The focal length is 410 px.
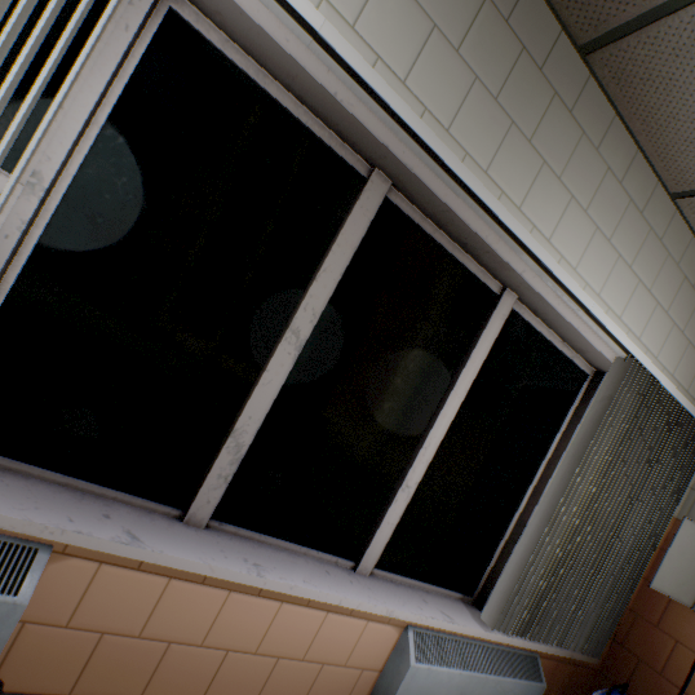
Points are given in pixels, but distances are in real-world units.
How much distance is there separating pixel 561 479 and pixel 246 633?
1.76 meters

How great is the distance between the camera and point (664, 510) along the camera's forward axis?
2.74 metres

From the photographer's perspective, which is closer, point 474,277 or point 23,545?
point 23,545

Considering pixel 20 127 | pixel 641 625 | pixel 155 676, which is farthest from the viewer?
pixel 641 625

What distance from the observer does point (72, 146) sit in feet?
4.05

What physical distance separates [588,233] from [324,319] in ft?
4.72

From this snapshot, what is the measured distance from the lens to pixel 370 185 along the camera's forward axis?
1.74 metres

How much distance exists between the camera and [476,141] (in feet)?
5.84

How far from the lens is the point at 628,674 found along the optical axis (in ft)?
9.42

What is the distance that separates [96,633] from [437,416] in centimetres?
166

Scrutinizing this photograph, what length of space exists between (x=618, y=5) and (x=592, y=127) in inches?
18.4

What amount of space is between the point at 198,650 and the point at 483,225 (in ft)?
6.88

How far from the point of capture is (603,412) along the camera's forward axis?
7.44 ft

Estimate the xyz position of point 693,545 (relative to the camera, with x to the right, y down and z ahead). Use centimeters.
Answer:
(222, 129, 272)

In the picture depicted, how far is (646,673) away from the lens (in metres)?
2.81

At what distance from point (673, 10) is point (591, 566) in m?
2.67

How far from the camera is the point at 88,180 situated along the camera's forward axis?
1.32 meters

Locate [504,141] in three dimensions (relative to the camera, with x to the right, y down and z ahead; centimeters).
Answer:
(66, -87, 185)

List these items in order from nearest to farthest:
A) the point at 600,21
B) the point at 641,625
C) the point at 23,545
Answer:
the point at 23,545
the point at 600,21
the point at 641,625

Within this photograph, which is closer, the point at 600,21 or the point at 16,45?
the point at 16,45

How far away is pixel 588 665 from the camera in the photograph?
9.65ft

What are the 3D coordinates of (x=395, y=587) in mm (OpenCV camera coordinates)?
(249, 1257, 2104)

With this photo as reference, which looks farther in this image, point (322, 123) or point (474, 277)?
point (474, 277)
